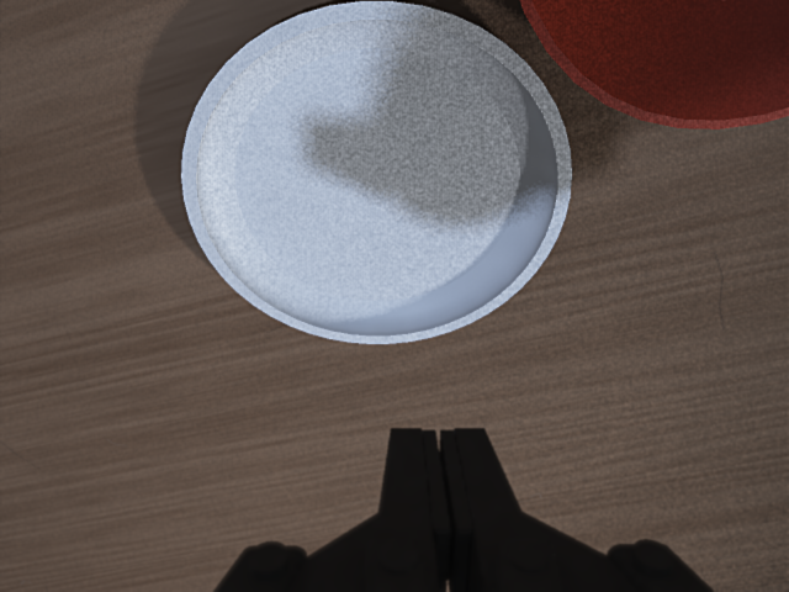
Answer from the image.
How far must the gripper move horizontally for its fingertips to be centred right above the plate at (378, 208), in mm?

29 millimeters

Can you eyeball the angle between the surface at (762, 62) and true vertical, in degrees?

56°

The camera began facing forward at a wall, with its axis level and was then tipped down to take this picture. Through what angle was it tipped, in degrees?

50°

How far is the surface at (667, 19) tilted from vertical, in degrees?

62°

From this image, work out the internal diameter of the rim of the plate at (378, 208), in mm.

130 millimeters

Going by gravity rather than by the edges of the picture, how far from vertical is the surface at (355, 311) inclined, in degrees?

63°

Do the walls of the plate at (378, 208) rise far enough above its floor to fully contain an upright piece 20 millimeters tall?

no

